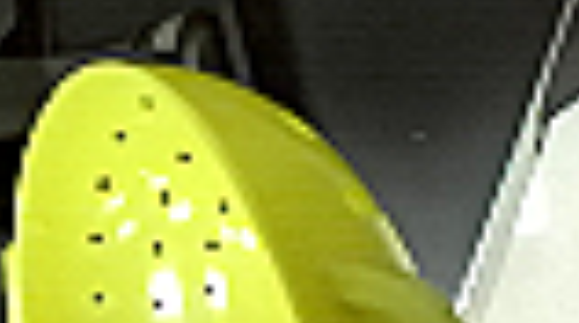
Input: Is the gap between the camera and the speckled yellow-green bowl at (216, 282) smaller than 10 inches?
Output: Yes.
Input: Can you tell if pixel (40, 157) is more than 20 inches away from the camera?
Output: No.
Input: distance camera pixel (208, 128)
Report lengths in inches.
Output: Roughly 5.7 inches.
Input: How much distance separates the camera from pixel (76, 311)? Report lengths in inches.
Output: Roughly 8.3 inches.
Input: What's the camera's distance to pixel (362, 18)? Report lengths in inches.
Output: Roughly 16.3 inches.
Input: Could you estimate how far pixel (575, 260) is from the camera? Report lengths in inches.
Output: Roughly 26.9 inches.
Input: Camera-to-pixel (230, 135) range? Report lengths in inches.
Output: Roughly 5.7 inches.
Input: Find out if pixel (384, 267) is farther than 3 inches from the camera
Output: Yes.
